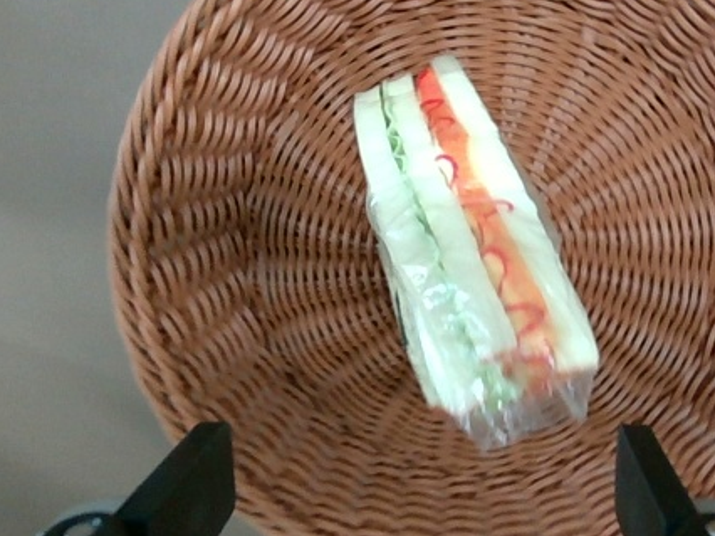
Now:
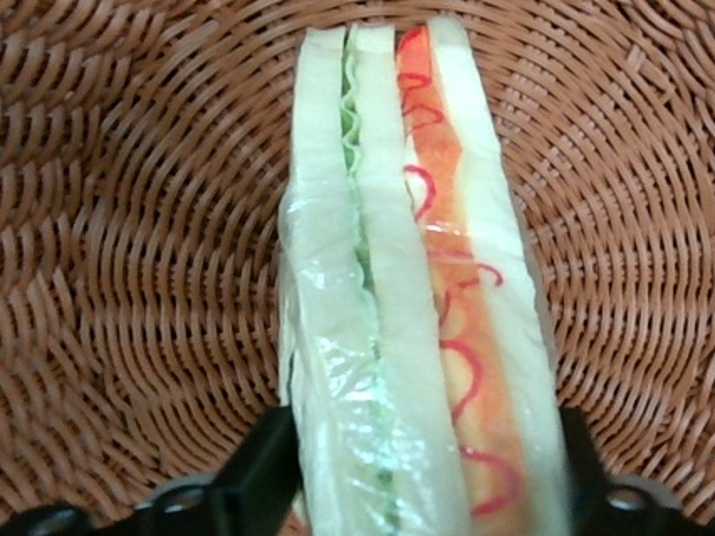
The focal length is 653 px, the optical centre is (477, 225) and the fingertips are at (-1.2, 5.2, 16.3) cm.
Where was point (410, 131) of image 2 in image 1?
[435, 136]
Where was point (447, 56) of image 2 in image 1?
[448, 80]
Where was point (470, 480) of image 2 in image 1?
[513, 320]
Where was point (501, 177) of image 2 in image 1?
[499, 145]
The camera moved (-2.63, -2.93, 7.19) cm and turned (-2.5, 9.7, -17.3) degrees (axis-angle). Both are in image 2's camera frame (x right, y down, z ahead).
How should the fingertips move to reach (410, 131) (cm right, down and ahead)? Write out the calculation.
Match in image 1: (435, 136)
Lens distortion: small
Without the rotation = (435, 136) rotated by (2.5, -9.7, 17.3) degrees = (357, 79)
Disparity in x = 357 - 410 = -53 px
Pixels from centre = 357 - 477 = -120 px
Depth = (focal length · move right - pixels from centre · move ahead) / disparity = (653 · (-2.63) - (-120) · 7.19) / (-53) = (-1717.39 - (-862.8)) / (-53) = -854.59 / (-53) = 16.1 cm
Right of the camera = (x - centre x) · depth / focal length = (410 - 477) · 16.1 / 653 = -1.7 cm
Down from the camera = (y - centre y) · depth / focal length = (131 - 225) · 16.1 / 653 = -2.3 cm
Offset = (right, down, depth) - fingertips = (-1.7, -2.3, 16.1) - (-1.2, 5.2, 16.3) = (-0.5, -7.5, -0.2) cm
Is that point where the fingertips would close? no
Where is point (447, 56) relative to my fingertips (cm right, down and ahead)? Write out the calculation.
Match in image 1: (448, 80)
Lens distortion: small
Without the rotation = (448, 80) rotated by (2.5, -9.7, 17.3) degrees = (387, 29)
Disparity in x = 387 - 447 = -60 px
Pixels from centre = 387 - 477 = -90 px
Depth = (focal length · move right - pixels from centre · move ahead) / disparity = (653 · (-2.63) - (-90) · 7.19) / (-60) = (-1717.39 - (-647.1)) / (-60) = -1070.29 / (-60) = 17.8 cm
Right of the camera = (x - centre x) · depth / focal length = (447 - 477) · 17.8 / 653 = -0.8 cm
Down from the camera = (y - centre y) · depth / focal length = (56 - 225) · 17.8 / 653 = -4.6 cm
Offset = (right, down, depth) - fingertips = (-0.8, -4.6, 17.8) - (-1.2, 5.2, 16.3) = (0.4, -9.8, 1.5) cm
Is that point where the fingertips would close? no
